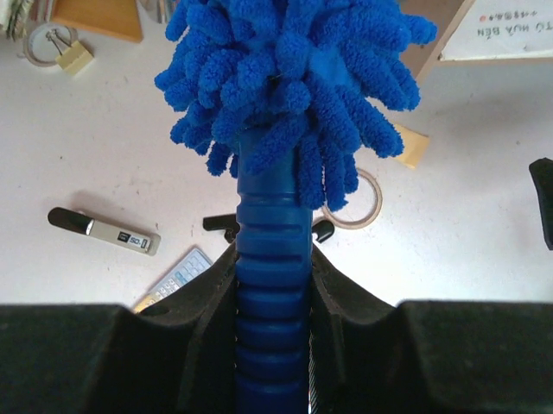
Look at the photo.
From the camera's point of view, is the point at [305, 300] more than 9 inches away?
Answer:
No
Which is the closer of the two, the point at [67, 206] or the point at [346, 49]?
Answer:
The point at [346, 49]
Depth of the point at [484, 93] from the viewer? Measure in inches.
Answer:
20.8 inches
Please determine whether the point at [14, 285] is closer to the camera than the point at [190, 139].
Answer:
No
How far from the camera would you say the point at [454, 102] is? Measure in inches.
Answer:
20.9 inches
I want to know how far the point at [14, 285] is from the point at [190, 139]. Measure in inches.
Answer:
22.4 inches
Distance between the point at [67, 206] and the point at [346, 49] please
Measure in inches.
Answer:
22.2 inches
